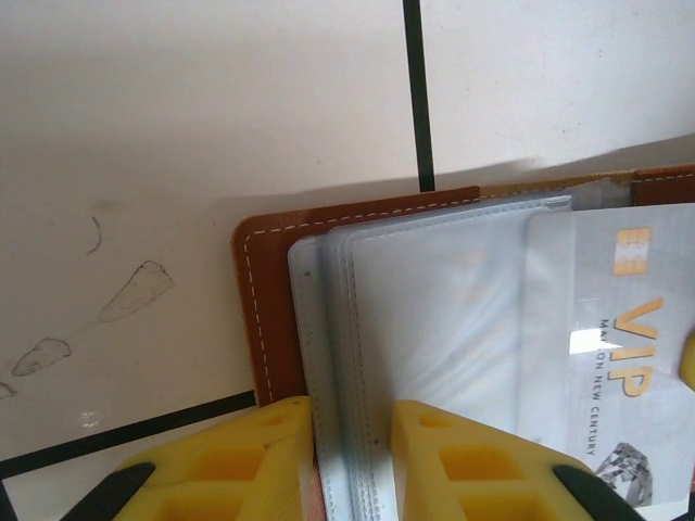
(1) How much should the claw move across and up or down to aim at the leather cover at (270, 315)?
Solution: 0.017 meters to the left / 0.024 meters up.
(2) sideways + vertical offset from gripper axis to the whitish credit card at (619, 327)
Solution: 0.065 meters to the right / 0.012 meters up.
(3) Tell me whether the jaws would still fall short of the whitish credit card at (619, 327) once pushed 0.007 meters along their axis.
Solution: Yes.
